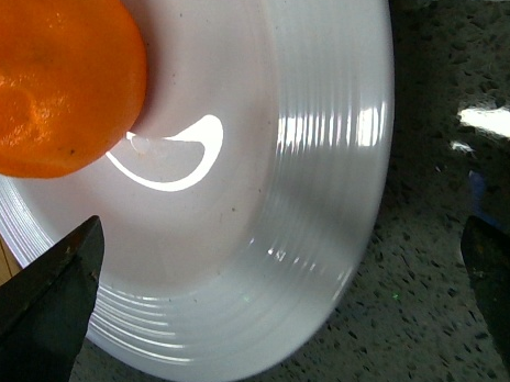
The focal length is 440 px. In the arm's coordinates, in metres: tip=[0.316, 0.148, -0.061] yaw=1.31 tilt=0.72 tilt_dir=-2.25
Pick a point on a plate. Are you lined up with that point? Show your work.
Plate: pixel (325, 179)
Going straight down, the gripper lands at: (299, 210)
Error right in the picture ≈ 0.007 m
Error up in the picture ≈ 0.010 m
Picture right, in the arm's axes = (cos(yaw), sin(yaw)) = (cos(1.31), sin(1.31)) = (0.258, 0.966)
Picture up, in the arm's axes = (-sin(yaw), cos(yaw)) = (-0.966, 0.258)
Move = error right · picture right + error up · picture up = 0.007 · (0.258, 0.966) + 0.010 · (-0.966, 0.258) = (-0.008, 0.009) m
Goal = tip + move = (0.316, 0.148) + (-0.008, 0.009) = (0.308, 0.157) m
Length of the move = √((-0.008)² + 0.009²) = 0.012 m
Lined up (within 0.02 m)? 0.012 < 0.02, so yes
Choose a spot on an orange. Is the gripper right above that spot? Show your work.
Orange: pixel (35, 70)
Going straight down, the gripper lands at: (299, 210)
Error right in the picture ≈ -0.074 m
Error up in the picture ≈ 0.031 m
Picture right, in the arm's axes = (cos(yaw), sin(yaw)) = (cos(1.31), sin(1.31)) = (0.258, 0.966)
Picture up, in the arm's axes = (-sin(yaw), cos(yaw)) = (-0.966, 0.258)
Move = error right · picture right + error up · picture up = -0.074 · (0.258, 0.966) + 0.031 · (-0.966, 0.258) = (-0.049, -0.063) m
Goal = tip + move = (0.316, 0.148) + (-0.049, -0.063) = (0.267, 0.085) m
Length of the move = √((-0.049)² + (-0.063)²) = 0.080 m
Lined up (within 0.02 m)? 0.080 ≥ 0.02, so no
